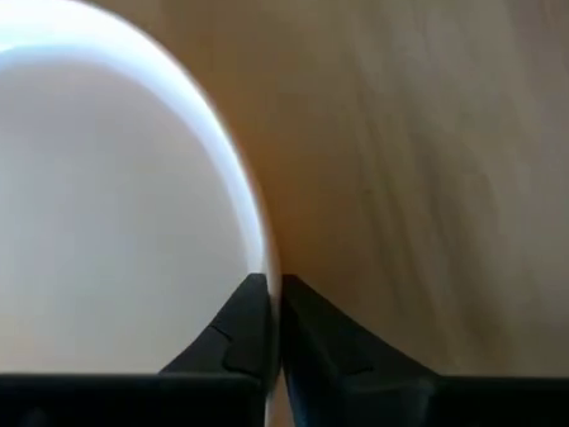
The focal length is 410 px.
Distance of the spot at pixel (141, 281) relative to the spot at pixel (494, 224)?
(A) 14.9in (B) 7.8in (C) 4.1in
C

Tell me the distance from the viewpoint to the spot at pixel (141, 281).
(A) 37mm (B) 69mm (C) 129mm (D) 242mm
C

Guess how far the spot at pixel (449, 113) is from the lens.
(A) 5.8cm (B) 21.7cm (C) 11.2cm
C

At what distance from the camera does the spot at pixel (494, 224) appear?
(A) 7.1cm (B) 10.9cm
B

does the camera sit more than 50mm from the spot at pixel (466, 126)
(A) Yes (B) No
A

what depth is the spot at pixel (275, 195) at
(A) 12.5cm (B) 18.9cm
A

